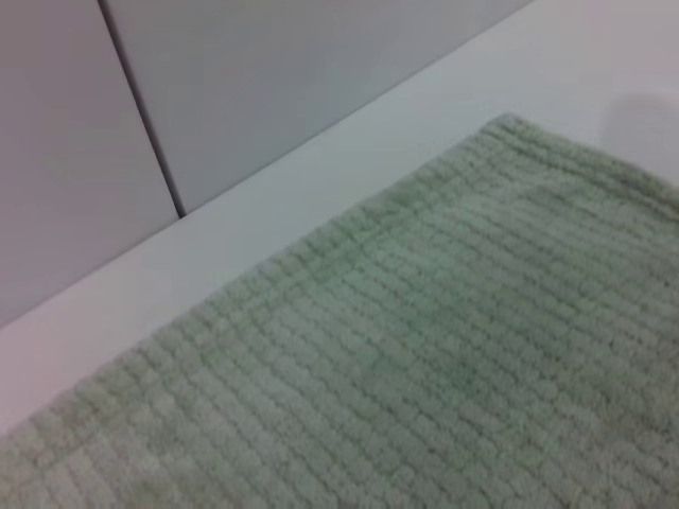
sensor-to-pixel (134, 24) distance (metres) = 0.29
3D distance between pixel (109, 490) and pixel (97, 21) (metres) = 0.19
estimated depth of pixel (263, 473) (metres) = 0.23
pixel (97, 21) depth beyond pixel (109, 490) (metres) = 0.04
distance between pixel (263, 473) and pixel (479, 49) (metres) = 0.33
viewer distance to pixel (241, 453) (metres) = 0.24
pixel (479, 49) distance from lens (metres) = 0.44
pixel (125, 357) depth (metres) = 0.27
